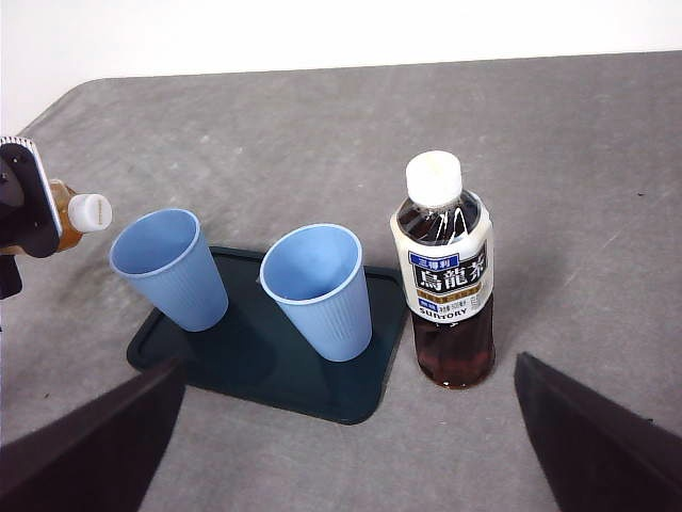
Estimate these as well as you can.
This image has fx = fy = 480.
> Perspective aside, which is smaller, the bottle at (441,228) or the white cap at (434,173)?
white cap
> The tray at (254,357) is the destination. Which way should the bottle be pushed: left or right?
left
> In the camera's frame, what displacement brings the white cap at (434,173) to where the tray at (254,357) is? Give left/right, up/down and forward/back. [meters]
0.137 left; 0.142 down; 0.184 forward
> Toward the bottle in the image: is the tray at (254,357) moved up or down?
up
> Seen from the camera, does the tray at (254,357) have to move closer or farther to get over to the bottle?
closer
